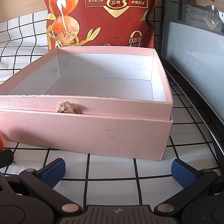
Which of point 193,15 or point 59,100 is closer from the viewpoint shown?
point 59,100

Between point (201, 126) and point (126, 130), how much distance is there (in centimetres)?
12.7

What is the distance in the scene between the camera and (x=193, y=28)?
0.20 m

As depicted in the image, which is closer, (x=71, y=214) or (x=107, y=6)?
(x=71, y=214)

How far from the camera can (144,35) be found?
0.29 meters

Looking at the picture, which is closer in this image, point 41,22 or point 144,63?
point 144,63

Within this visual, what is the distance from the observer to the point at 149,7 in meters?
0.25

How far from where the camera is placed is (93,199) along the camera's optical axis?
0.12m

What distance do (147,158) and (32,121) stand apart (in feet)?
0.41

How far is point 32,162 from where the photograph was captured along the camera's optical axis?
0.16 metres

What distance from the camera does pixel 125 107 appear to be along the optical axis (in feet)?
0.42

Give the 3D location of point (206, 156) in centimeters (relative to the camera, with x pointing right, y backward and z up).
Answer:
(10.8, -15.6, -5.0)

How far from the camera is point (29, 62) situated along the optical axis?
0.38 meters

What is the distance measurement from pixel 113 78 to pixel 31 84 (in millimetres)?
155

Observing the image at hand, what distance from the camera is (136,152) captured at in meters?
0.15

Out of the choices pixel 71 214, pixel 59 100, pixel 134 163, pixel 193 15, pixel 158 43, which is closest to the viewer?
pixel 71 214

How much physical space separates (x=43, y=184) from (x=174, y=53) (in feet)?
0.99

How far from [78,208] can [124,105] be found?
8.7cm

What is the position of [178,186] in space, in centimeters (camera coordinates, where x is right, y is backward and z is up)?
(6.2, -13.0, -6.9)

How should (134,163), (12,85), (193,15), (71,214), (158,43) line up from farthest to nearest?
1. (158,43)
2. (193,15)
3. (12,85)
4. (134,163)
5. (71,214)

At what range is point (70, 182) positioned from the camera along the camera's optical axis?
139mm

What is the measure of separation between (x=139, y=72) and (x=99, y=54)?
85 millimetres

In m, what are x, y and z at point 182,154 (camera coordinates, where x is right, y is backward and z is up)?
(0.078, -0.163, -0.046)
